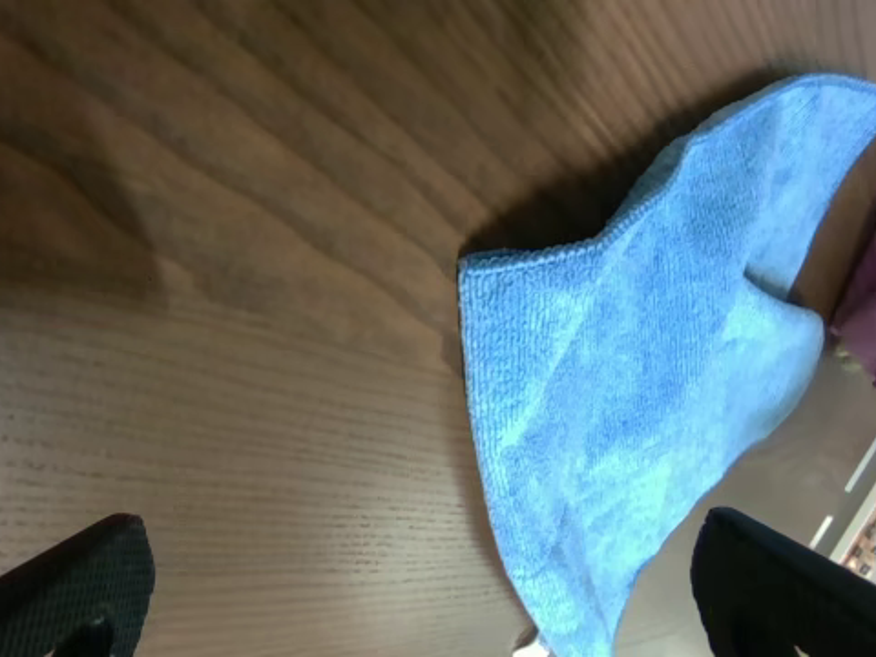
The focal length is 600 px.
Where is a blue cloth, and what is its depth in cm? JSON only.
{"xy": [645, 349], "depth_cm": 24.9}
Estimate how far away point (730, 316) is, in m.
0.27
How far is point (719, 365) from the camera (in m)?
0.29
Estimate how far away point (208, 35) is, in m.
0.11
